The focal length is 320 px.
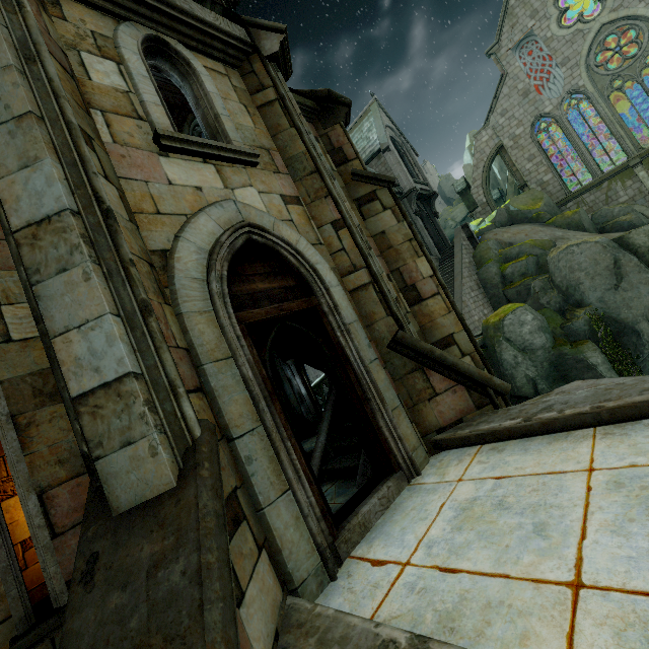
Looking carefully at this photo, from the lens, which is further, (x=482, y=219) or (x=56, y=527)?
(x=482, y=219)

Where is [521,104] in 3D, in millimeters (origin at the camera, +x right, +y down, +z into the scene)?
(16411, -18267, 27000)

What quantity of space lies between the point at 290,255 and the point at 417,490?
11.5ft

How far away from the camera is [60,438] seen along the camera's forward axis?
3.69m

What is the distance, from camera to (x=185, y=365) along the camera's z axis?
290 centimetres

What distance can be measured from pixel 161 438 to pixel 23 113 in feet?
9.33

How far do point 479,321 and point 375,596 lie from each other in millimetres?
18995

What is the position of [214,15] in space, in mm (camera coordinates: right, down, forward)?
(-1828, -5130, 5391)

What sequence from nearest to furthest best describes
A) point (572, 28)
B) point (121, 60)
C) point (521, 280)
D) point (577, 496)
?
point (577, 496) < point (121, 60) < point (521, 280) < point (572, 28)

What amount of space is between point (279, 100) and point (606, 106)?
100ft

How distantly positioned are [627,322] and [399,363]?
14.8 m

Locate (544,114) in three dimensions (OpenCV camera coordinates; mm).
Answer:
(17686, -16951, 26141)

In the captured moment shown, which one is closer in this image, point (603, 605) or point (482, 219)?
point (603, 605)

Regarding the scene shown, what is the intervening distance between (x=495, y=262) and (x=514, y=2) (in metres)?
22.2

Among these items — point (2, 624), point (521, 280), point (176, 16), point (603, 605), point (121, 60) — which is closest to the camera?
point (603, 605)

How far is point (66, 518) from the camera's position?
3.46 m

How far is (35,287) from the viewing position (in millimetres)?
2424

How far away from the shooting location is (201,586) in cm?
177

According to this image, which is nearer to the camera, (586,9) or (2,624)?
(2,624)

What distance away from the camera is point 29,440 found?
3527mm

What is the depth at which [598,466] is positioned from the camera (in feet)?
9.44

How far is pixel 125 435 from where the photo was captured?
2262 mm

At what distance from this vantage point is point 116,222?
8.84ft
